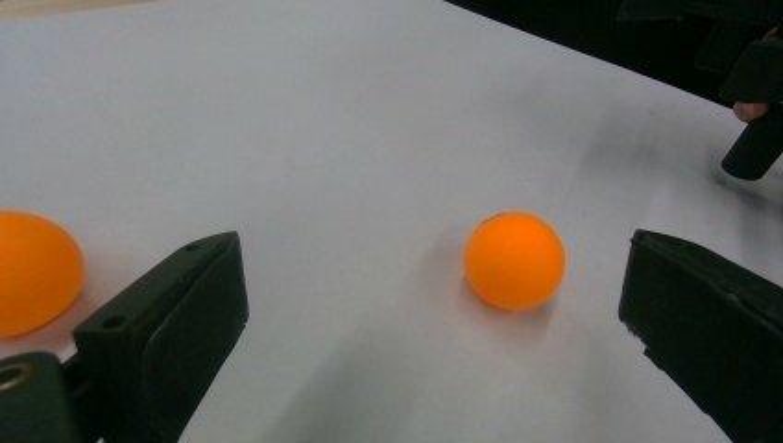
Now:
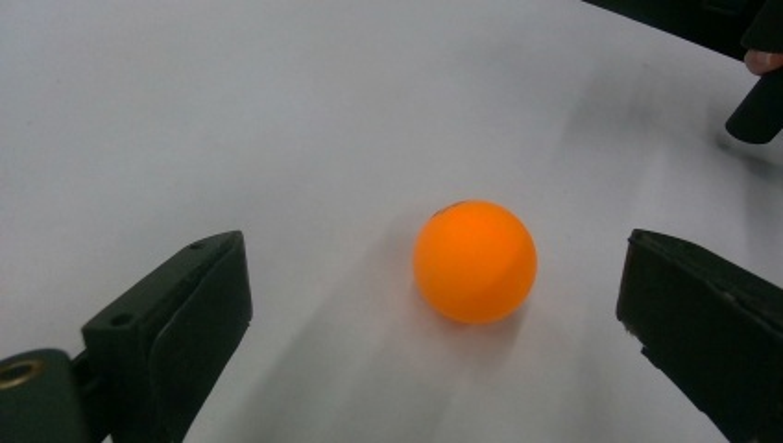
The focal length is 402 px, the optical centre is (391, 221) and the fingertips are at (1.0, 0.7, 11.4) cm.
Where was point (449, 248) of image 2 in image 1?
[497, 246]
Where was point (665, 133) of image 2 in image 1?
[669, 170]
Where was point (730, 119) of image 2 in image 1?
[725, 158]
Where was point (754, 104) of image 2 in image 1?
[744, 146]
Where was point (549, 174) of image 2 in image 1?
[569, 200]
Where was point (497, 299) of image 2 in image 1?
[535, 287]
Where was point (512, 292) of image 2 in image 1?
[546, 282]
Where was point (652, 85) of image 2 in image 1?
[657, 130]
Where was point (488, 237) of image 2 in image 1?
[527, 238]
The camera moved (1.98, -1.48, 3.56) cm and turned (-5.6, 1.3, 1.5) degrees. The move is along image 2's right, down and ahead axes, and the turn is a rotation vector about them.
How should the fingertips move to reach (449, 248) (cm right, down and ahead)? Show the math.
Same point in image 1: (497, 246)
Lens distortion: small
With the camera's turn undone = (497, 246) rotated by (5.6, -1.3, -1.5) degrees = (487, 204)
Shift in y = 204 - 248 = -44 px
Pixels from centre = 204 - 221 = -17 px
Depth = (focal length * move down - pixels from centre * move ahead) / shift = (402 * (-1.48) - (-17) * 3.56) / (-44) = (-594.96 - (-60.52)) / (-44) = -534.44 / (-44) = 12.1 cm
Right of the camera = (x - centre x) * depth / focal length = (449 - 391) * 12.1 / 402 = 1.7 cm
Down from the camera = (y - centre y) * depth / focal length = (248 - 221) * 12.1 / 402 = 0.8 cm
From the fingertips = (right, down, depth) - fingertips = (1.7, 0.8, 12.1) - (1.0, 0.7, 11.4) = (0.7, 0.1, 0.7) cm
If I closed now, would that point be between the fingertips? maybe
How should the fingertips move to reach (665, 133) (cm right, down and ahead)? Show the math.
Same point in image 1: (669, 170)
Lens distortion: small
With the camera's turn undone = (669, 170) rotated by (5.6, -1.3, -1.5) degrees = (659, 123)
Shift in y = 123 - 133 = -10 px
Pixels from centre = 123 - 221 = -98 px
Depth = (focal length * move down - pixels from centre * move ahead) / shift = (402 * (-1.48) - (-98) * 3.56) / (-10) = (-594.96 - (-348.88)) / (-10) = -246.08 / (-10) = 24.6 cm
Right of the camera = (x - centre x) * depth / focal length = (665 - 391) * 24.6 / 402 = 16.8 cm
Down from the camera = (y - centre y) * depth / focal length = (133 - 221) * 24.6 / 402 = -5.4 cm
From the fingertips = (right, down, depth) - fingertips = (16.8, -5.4, 24.6) - (1.0, 0.7, 11.4) = (15.8, -6.1, 13.2) cm
If I closed now, would that point be between the fingertips? no
